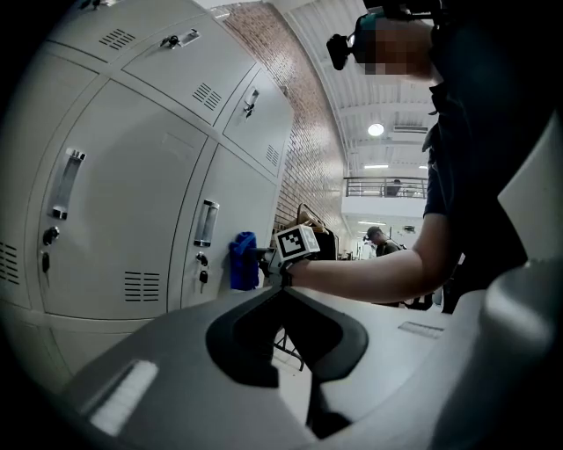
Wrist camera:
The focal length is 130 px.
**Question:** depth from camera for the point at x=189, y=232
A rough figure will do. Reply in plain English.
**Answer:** Estimated at 0.25 meters.

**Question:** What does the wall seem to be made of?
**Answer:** Brick

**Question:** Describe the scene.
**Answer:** A wide-angle view from above a dark gripper shows a row of pale grey storage units with handles, keys and vents on the left. On the right, a person in dark clothing with gear on their head reaches an arm toward the units, near a blue item and a cube with a black-and-white marker. Behind them is a large bright room with a high white ceiling, a railing and another person in a cap.

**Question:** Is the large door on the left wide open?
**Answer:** No, it is closed.

